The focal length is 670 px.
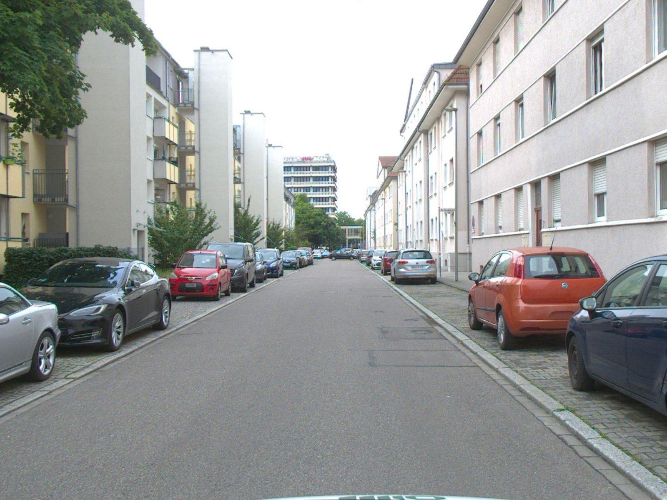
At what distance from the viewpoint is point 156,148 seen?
49.4 m

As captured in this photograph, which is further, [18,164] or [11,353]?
[18,164]

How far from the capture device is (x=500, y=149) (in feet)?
89.7

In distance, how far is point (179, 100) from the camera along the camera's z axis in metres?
55.7

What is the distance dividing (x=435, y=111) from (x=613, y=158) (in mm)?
29834

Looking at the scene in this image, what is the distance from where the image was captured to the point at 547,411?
21.5 ft

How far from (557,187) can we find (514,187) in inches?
175

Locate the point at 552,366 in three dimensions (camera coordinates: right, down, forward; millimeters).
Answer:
(2793, 1414, 8502)

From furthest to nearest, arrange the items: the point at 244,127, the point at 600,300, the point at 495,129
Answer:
the point at 244,127 → the point at 495,129 → the point at 600,300

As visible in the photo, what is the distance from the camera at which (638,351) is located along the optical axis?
220 inches

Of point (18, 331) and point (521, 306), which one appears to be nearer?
point (18, 331)

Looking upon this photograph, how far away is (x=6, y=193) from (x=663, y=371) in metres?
24.2

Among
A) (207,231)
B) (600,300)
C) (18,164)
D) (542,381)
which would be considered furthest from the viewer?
(207,231)

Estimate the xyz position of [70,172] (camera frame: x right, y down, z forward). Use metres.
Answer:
(-10.90, -3.06, 28.27)

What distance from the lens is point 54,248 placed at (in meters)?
26.8

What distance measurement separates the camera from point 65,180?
31723 millimetres

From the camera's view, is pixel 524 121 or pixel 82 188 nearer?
pixel 524 121

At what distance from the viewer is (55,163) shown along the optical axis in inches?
1248

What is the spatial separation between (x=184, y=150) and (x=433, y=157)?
19.3 metres

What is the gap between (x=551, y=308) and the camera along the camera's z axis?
31.2 ft

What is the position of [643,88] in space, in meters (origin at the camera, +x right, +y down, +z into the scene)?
(6.45, -3.21, 13.79)

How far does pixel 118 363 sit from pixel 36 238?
20.6m

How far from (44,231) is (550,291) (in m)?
25.1
